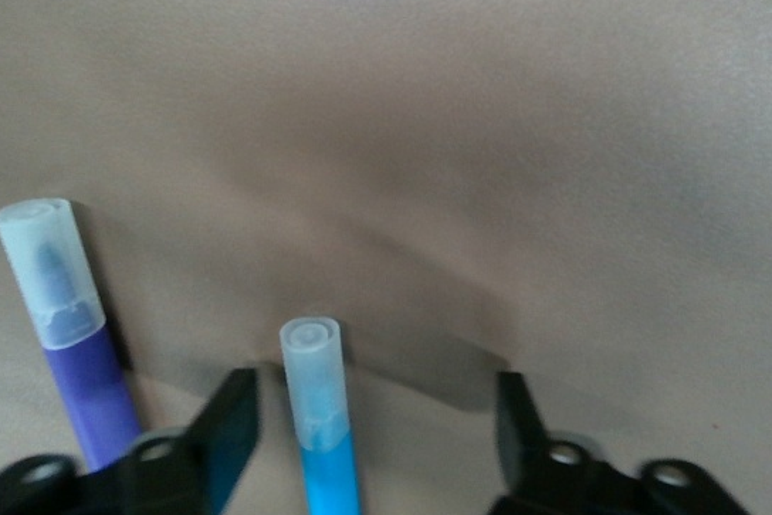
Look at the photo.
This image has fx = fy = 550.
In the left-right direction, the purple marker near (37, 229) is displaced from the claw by 3.2 inches to the left.
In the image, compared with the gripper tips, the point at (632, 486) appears lower.
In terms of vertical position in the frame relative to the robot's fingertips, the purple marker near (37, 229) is further up.
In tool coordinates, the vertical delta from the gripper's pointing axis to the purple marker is 2.2 inches up.
